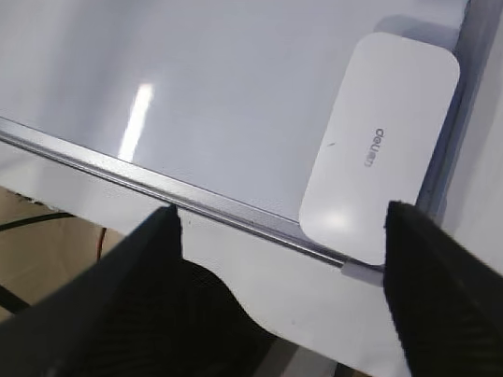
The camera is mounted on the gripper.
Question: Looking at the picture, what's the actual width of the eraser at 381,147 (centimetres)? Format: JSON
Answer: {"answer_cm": 5.9}

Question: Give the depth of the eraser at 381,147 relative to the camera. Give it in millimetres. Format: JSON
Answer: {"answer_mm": 254}

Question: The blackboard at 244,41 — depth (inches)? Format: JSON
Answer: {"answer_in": 12.5}

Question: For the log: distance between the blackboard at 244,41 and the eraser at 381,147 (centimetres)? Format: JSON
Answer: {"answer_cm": 12.7}

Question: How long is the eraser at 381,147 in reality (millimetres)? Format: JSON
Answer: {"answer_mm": 127}

